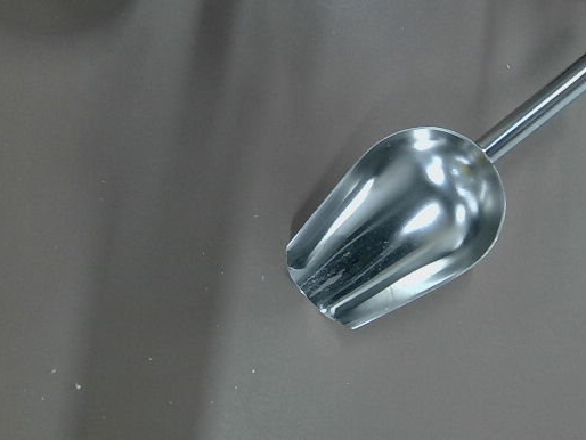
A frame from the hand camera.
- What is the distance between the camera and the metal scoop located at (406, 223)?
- around 13.2 in
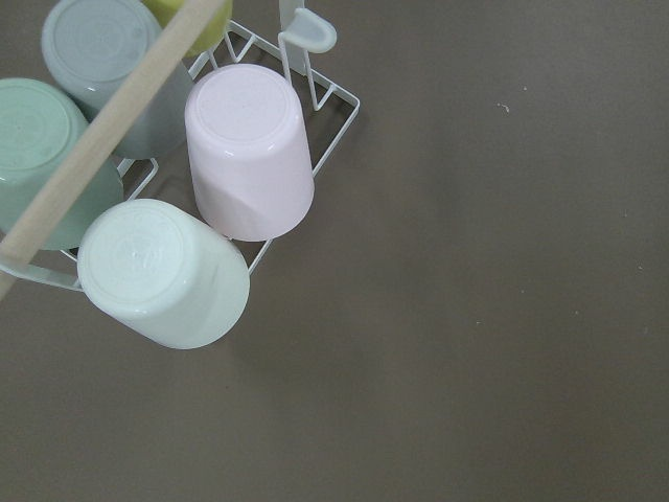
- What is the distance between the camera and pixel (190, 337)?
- around 10.7 in
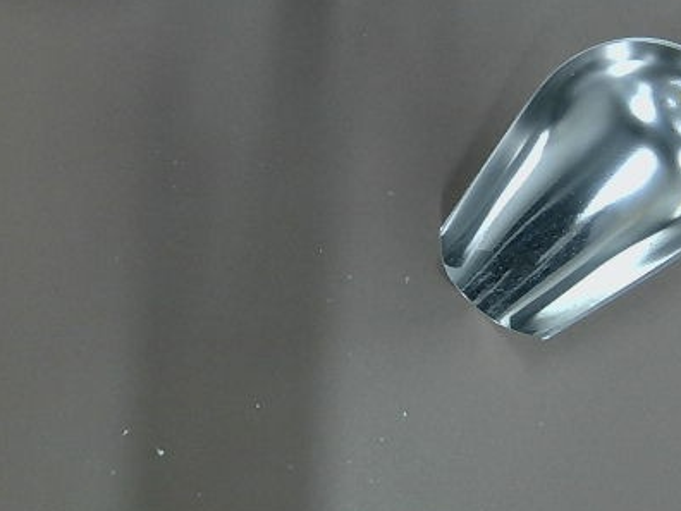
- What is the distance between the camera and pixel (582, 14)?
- around 14.6 in
